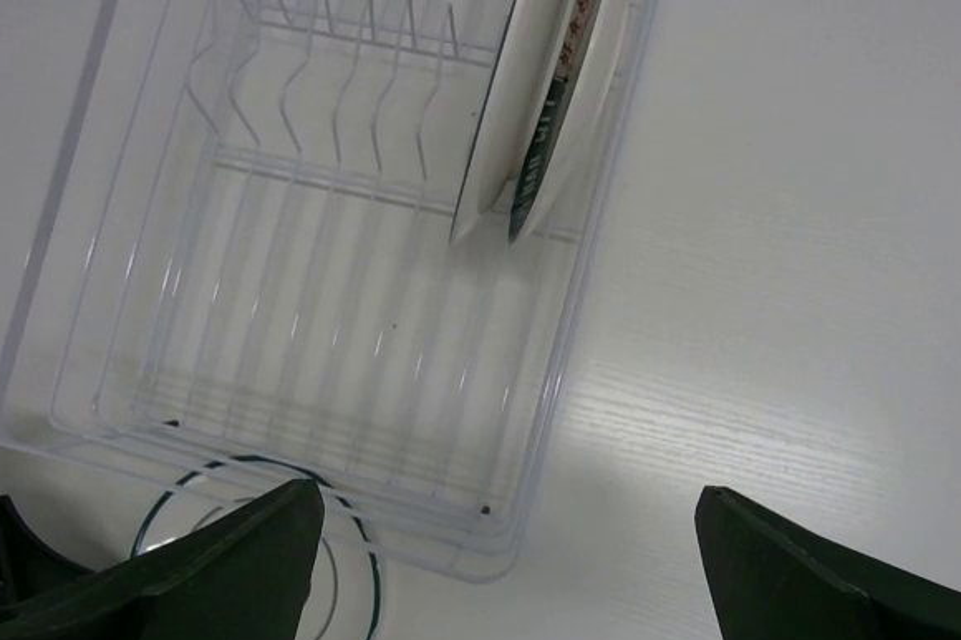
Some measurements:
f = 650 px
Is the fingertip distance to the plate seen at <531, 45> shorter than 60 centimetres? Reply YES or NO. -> YES
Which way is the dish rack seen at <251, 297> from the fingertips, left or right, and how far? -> 18.2 centimetres to the left
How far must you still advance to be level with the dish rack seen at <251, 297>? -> approx. 27.9 centimetres
